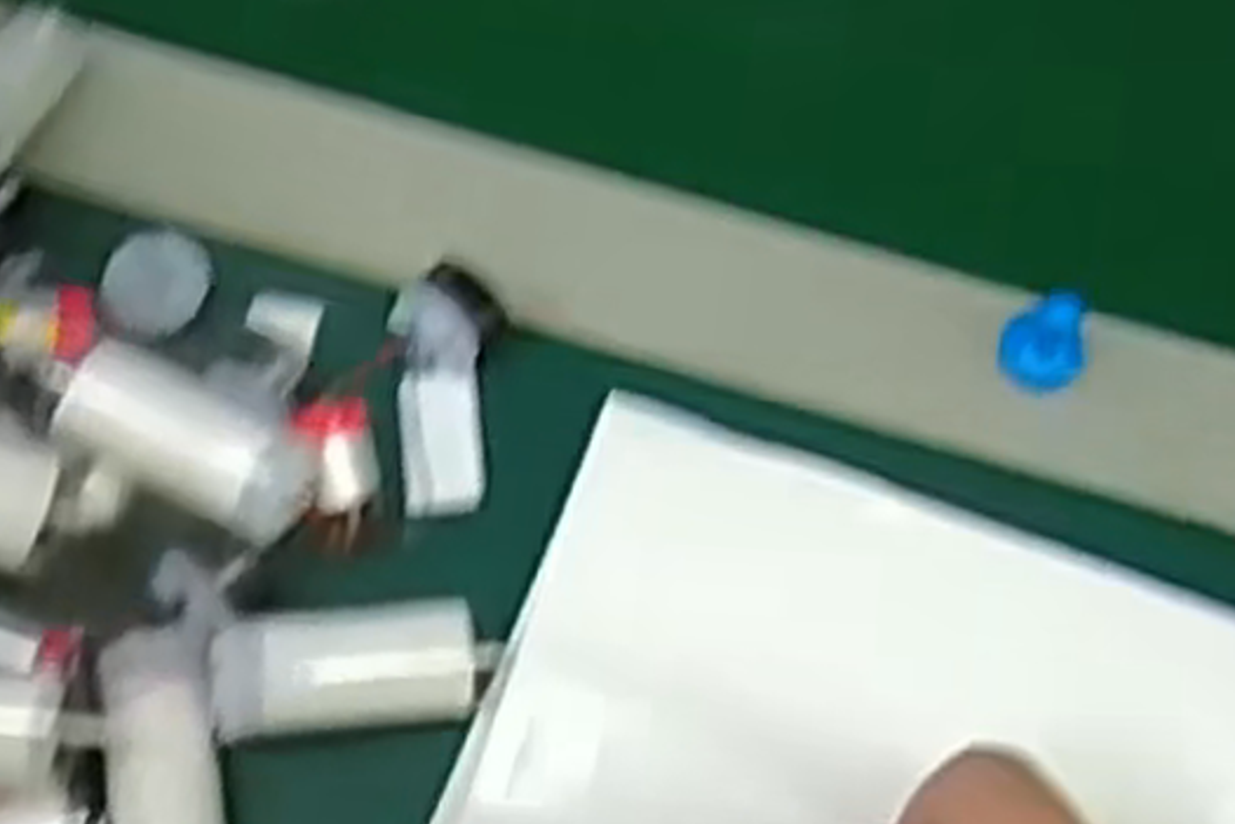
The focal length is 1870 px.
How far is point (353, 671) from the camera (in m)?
0.348
